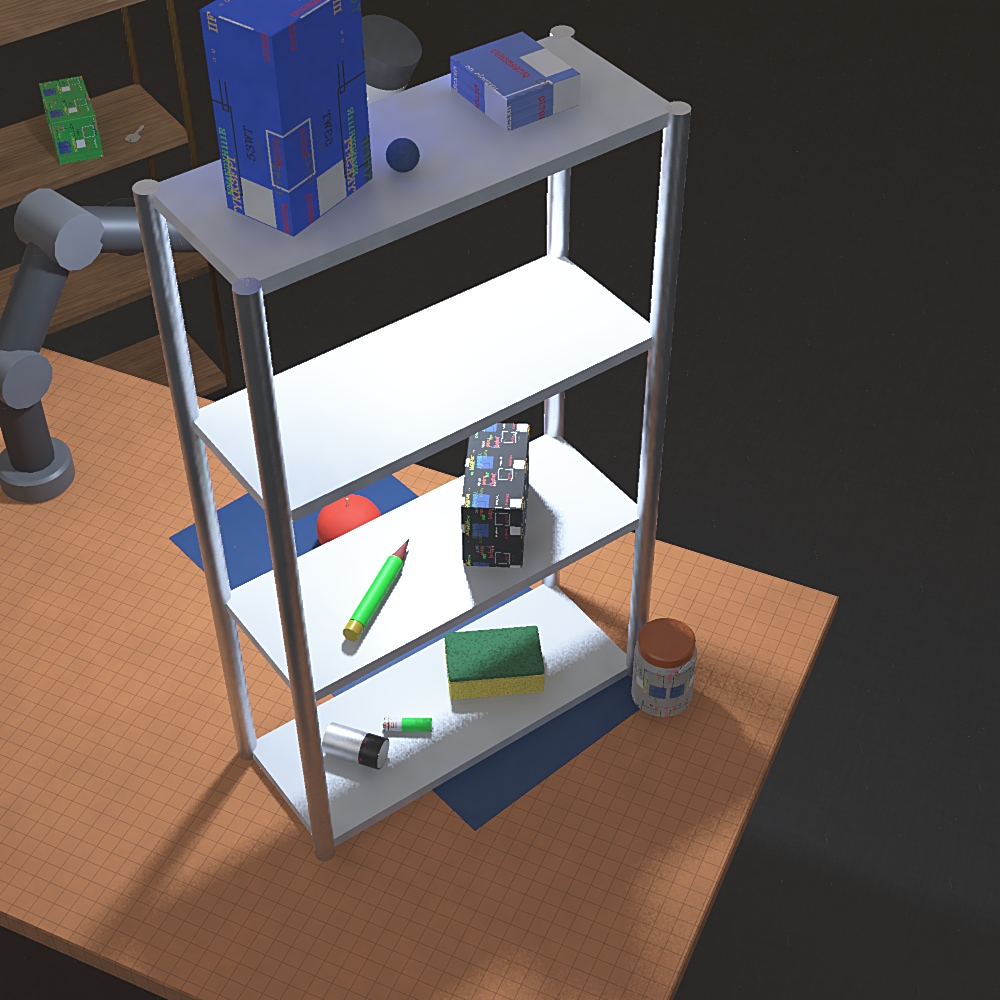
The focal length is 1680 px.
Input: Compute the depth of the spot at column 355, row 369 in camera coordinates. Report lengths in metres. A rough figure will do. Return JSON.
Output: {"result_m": 1.5}
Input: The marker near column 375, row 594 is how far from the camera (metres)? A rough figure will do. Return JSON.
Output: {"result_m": 1.6}
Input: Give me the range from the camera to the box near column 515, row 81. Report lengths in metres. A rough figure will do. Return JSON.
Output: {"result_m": 1.3}
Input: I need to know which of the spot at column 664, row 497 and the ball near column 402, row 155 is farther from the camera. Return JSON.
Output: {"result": "spot at column 664, row 497"}
